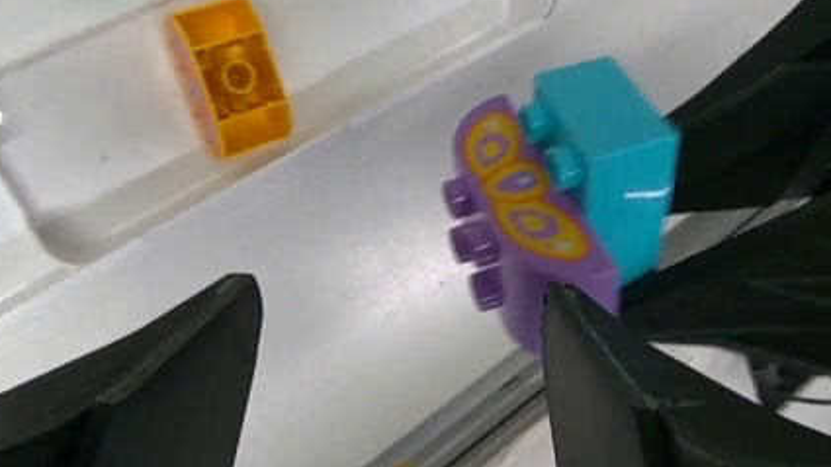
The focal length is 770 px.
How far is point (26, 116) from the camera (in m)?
0.308
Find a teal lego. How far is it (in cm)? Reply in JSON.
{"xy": [609, 149], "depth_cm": 15.9}
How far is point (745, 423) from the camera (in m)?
0.080
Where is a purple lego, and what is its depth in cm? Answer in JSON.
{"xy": [530, 241], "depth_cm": 16.3}
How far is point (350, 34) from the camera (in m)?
0.372
